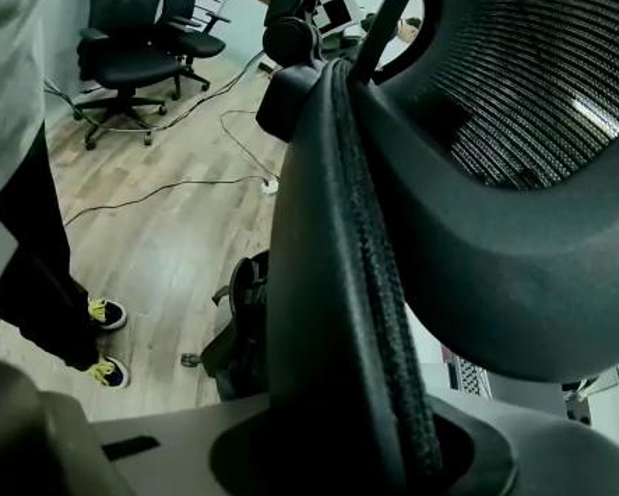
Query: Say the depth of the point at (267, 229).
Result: 139.7 cm
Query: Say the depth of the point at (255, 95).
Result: 225.6 cm
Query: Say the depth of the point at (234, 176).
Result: 148.0 cm
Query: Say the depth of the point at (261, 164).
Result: 169.9 cm
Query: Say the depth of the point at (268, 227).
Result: 141.0 cm
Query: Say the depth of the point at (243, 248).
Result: 123.8 cm
